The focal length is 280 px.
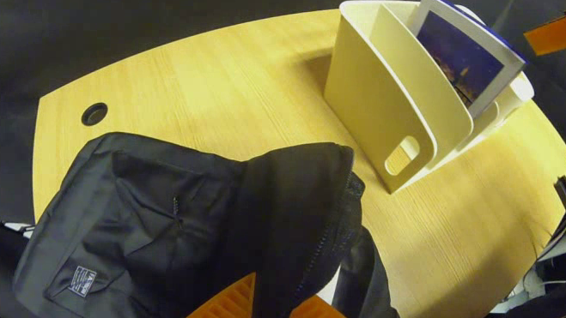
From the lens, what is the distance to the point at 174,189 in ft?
1.035

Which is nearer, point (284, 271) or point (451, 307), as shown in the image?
point (284, 271)

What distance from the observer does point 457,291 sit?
32.3cm

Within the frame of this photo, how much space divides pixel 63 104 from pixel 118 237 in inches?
15.69

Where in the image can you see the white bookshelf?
(374, 90)

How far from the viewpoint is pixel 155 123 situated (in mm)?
423

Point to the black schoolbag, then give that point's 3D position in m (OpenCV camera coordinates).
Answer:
(133, 236), at (-0.176, 0.103, 0.279)

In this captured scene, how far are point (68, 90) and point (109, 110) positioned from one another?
6.50 inches

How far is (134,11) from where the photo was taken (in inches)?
15.01

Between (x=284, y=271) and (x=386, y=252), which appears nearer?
(x=284, y=271)

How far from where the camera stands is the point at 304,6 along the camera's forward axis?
0.561m

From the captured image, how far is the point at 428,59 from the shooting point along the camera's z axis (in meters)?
0.306

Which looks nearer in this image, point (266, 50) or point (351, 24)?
point (351, 24)

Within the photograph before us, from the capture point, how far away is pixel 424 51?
0.304 metres

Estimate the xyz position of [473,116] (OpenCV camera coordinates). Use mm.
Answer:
(282, -75, 331)

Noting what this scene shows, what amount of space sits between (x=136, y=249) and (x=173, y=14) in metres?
0.477

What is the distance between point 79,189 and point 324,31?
595mm

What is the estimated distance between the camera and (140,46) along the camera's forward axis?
1.563 ft

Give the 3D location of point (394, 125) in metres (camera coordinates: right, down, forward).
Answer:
(0.141, -0.049, 0.324)
